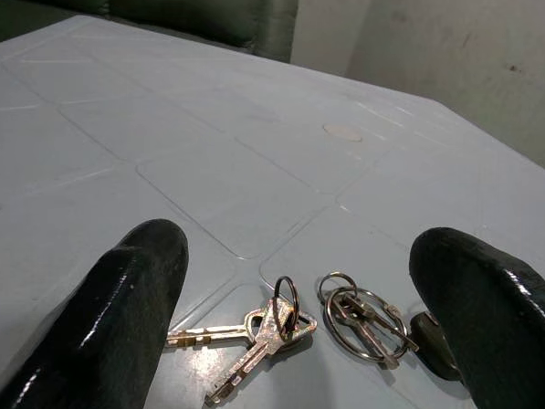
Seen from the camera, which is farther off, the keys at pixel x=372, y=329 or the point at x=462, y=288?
I'd go with the keys at pixel x=372, y=329.
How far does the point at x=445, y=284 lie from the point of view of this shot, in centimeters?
It's about 8.7 cm away.
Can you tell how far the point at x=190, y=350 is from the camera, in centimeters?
Roughly 13.9 cm from the viewpoint.
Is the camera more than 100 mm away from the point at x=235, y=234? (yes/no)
yes
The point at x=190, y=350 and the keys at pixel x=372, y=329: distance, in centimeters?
Approximately 8.3 cm.
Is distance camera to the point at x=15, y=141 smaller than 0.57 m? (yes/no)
yes
